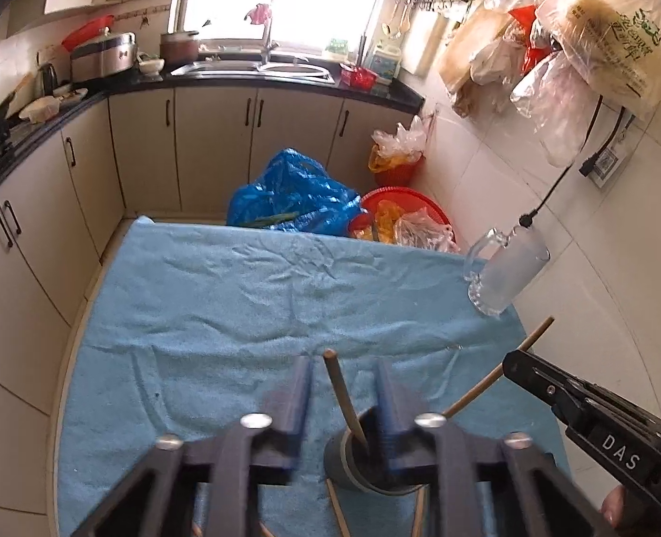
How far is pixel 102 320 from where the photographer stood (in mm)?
296

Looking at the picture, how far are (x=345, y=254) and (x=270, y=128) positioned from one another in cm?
96.8

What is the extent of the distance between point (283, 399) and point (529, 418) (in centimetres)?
44.7

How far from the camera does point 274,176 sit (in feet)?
2.674

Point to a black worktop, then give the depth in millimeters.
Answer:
[299, 83], 1045 millimeters

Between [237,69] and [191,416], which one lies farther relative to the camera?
[237,69]

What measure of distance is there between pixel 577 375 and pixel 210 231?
2.490ft

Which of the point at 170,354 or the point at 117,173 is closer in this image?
the point at 170,354

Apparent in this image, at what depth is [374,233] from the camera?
30.58 inches

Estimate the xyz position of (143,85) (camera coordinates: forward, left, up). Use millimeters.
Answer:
(897, 820, 811)

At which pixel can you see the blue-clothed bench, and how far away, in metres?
[203,305], 0.355 metres

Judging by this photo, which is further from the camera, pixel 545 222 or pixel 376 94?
pixel 376 94

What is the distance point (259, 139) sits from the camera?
1214mm

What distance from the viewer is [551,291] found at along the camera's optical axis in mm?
522

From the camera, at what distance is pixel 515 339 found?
43.8 centimetres

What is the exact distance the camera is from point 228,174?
132.2 centimetres

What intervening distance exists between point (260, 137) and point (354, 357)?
1.160 metres

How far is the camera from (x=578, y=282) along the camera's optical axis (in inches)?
17.65

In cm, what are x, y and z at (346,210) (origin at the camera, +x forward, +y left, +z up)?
(66.9, -3.6, 13.5)

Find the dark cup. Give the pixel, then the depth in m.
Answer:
[370, 467], 0.183 m
